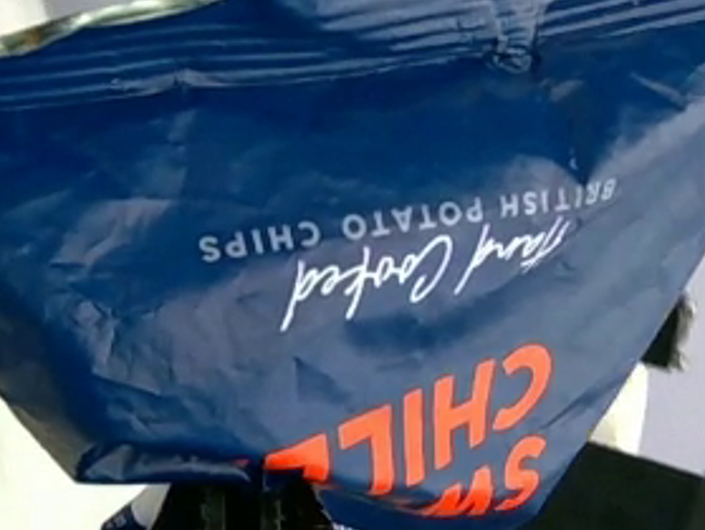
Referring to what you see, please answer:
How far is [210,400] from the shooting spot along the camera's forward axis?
0.333 feet

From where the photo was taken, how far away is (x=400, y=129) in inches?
4.12

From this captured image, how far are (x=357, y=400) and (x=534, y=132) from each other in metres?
0.04

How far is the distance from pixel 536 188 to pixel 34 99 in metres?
0.05

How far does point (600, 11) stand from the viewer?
0.375ft

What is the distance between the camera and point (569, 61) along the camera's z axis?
0.11 meters

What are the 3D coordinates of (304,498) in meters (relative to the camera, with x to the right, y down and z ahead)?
(-0.006, 0.027, 0.112)

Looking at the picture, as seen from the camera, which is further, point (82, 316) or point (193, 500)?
point (193, 500)

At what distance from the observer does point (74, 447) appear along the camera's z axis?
0.10 m

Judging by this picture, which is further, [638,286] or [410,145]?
[638,286]

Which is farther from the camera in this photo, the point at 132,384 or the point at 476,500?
the point at 476,500

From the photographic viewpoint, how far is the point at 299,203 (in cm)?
10.0

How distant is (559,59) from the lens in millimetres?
112

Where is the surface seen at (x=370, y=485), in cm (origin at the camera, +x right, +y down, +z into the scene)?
(0.2, 2.7, 11.9)

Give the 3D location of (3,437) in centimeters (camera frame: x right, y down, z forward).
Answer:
(-21.2, 10.5, 57.6)

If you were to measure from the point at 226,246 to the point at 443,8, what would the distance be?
0.04 meters

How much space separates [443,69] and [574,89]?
0.01m

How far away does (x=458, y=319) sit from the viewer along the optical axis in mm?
113

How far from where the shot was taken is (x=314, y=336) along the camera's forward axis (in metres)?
0.10

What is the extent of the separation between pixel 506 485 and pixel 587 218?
0.04m

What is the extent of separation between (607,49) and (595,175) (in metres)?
0.01
